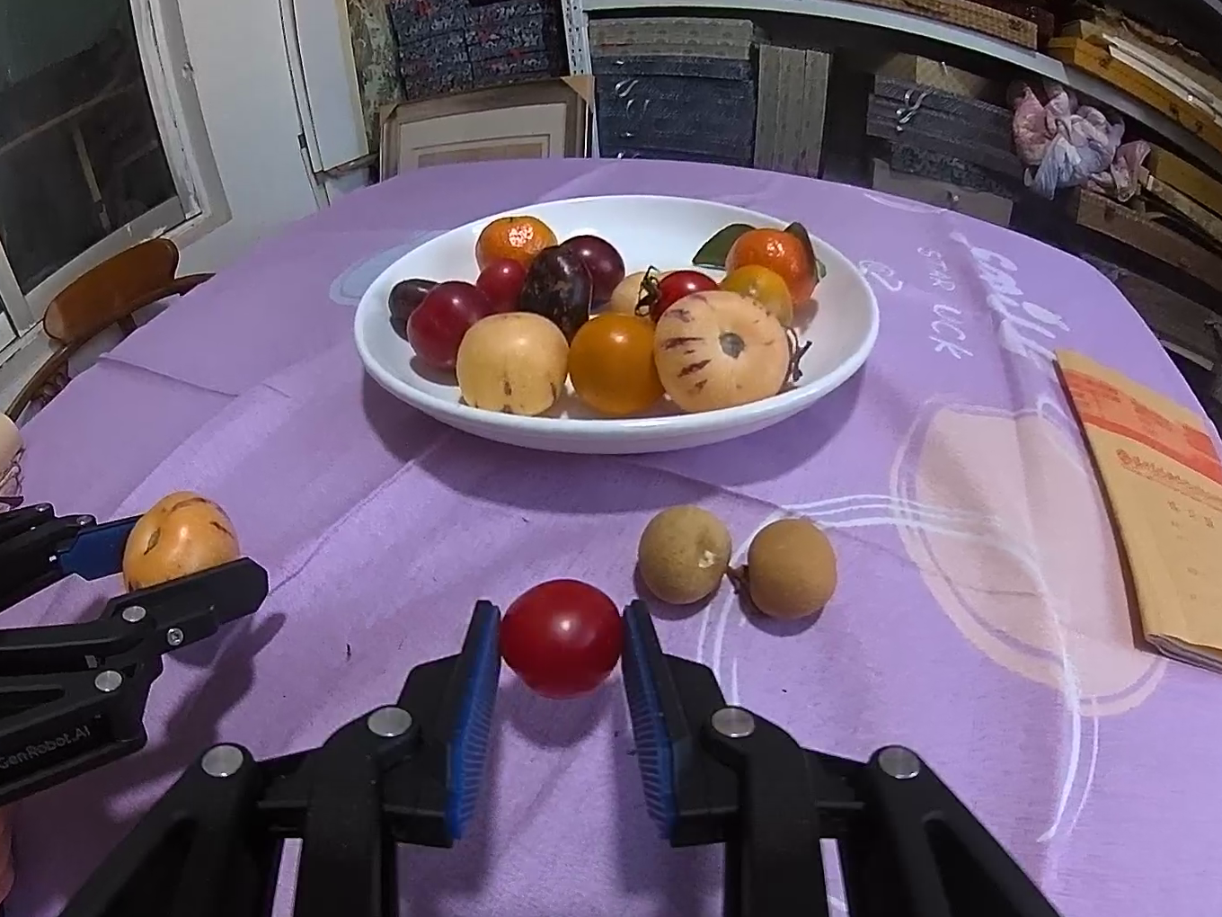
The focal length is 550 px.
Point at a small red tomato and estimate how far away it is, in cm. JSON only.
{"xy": [564, 627], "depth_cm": 11.2}
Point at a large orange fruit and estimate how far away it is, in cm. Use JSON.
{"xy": [783, 253], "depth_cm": 22.8}
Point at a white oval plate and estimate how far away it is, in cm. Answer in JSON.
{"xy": [654, 228], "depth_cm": 33.4}
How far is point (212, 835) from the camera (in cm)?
4.7
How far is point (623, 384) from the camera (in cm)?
19.2
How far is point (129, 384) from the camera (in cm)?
32.9
